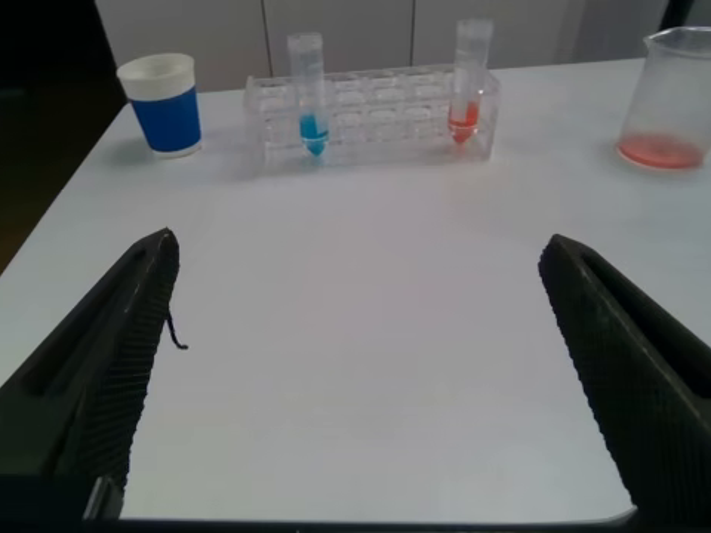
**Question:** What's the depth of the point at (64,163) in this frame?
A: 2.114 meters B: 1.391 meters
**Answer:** A

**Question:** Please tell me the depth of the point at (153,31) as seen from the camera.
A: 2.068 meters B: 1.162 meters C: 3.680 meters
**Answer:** B

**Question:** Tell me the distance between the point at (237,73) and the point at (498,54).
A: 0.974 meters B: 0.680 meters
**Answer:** B

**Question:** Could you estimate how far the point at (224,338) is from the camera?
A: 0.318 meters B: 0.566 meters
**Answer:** A

